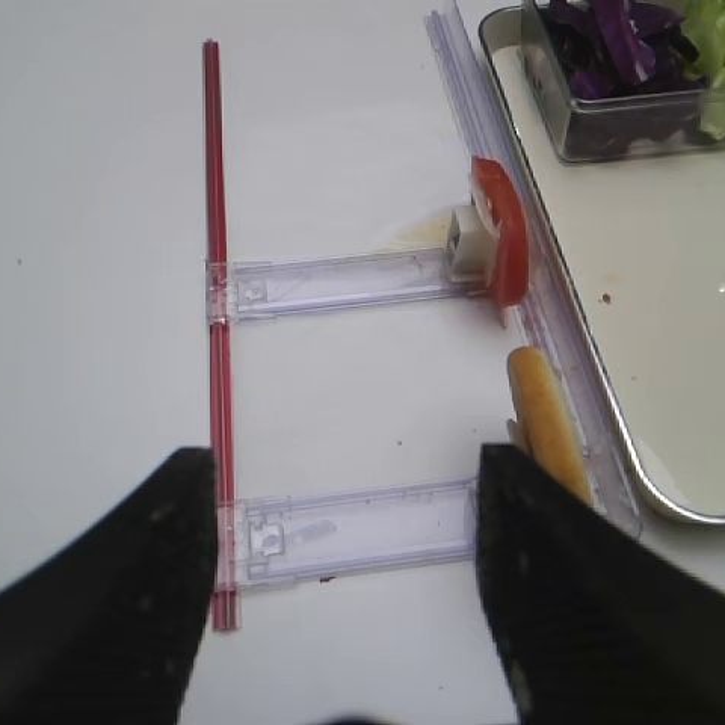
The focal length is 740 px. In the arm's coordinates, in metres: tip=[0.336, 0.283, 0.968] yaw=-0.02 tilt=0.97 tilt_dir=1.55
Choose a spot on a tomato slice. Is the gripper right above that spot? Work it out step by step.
Tomato slice: pixel (494, 189)
Where the gripper would land: (342, 696)
Gap right in the picture ≈ 0.078 m
Gap up in the picture ≈ 0.220 m
Picture right, in the arm's axes = (cos(yaw), sin(yaw)) = (cos(-0.02), sin(-0.02)) = (1.000, -0.020)
Picture up, in the arm's axes = (-sin(yaw), cos(yaw)) = (0.020, 1.000)
Move = gap right × picture right + gap up × picture up = 0.078 × (1.000, -0.020) + 0.220 × (0.020, 1.000) = (0.082, 0.218) m
Target = tip + move = (0.336, 0.283) + (0.082, 0.218) = (0.418, 0.501) m
Distance to move = √(0.082² + 0.218²) = 0.233 m
Lined up (within 0.02 m)? 0.233 ≥ 0.02, so no
